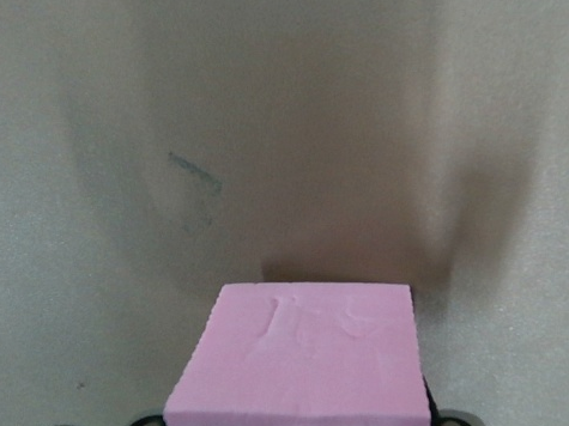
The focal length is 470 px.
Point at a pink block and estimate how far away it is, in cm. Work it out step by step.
Location: (296, 408)
Edge pixels: (170, 395), (425, 395)
Span in pixels = 425 - 170 = 255 px
True span: about 6.0 cm
Depth = focal length * true span / span in pixels = 470 * 6.0 / 255 = 11.1 cm
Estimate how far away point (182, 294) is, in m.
0.172
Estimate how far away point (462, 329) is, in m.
0.158
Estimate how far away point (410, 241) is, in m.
0.149
